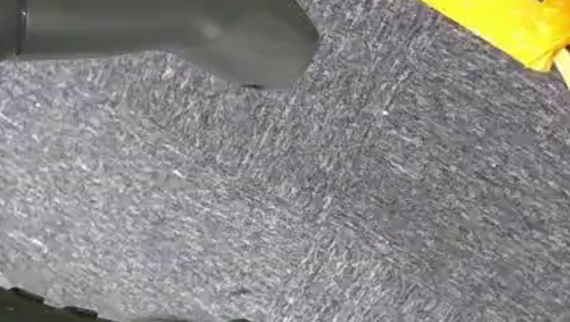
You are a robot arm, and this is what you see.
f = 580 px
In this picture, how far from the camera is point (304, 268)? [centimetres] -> 75.2 centimetres.
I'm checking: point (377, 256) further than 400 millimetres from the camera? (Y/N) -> Y.
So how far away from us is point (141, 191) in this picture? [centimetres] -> 80.4 centimetres.
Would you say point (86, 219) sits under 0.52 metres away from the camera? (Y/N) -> N.
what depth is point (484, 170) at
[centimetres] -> 62.7 centimetres.
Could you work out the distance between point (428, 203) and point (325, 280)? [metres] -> 0.179 metres.
